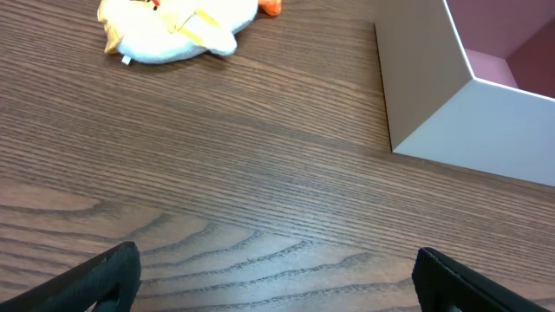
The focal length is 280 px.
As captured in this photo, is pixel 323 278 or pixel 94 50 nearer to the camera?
pixel 323 278

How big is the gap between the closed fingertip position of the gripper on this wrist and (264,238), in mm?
91

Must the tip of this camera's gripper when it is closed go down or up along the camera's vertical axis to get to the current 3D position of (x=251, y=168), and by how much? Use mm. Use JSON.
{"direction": "up", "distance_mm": 25}

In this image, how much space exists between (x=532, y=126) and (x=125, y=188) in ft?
0.919

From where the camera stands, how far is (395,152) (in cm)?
24.6

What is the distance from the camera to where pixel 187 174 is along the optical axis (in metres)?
0.194

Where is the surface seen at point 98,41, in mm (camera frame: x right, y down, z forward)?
(-152, -98, 235)

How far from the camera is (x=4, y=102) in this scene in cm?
19.0

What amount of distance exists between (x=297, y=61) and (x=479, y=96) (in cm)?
15.8

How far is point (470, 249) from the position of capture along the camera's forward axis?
0.214m

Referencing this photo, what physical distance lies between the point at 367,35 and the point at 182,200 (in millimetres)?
277

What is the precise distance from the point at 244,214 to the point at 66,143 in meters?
0.128

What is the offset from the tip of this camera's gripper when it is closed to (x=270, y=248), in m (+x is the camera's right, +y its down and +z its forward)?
(-0.004, 0.025, 0.086)

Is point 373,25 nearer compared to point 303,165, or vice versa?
point 303,165

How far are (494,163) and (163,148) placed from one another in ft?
0.900

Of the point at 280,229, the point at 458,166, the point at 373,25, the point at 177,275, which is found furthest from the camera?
the point at 373,25

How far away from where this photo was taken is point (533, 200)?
25.4cm

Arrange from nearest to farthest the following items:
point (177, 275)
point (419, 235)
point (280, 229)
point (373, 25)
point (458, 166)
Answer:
point (177, 275), point (280, 229), point (419, 235), point (458, 166), point (373, 25)

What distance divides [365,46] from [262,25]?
11.7cm

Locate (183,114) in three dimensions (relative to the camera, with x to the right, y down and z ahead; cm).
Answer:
(-7.4, -3.2, 21.7)

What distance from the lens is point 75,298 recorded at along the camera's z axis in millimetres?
66

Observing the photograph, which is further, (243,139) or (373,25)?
(373,25)

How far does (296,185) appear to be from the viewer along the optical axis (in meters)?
0.209

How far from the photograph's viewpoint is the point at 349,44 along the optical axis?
31.0cm

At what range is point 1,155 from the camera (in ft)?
0.567

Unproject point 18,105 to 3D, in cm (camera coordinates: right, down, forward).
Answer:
(-17.9, -3.5, 19.1)

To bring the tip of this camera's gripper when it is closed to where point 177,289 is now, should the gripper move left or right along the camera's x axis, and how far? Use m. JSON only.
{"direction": "left", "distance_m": 0.057}
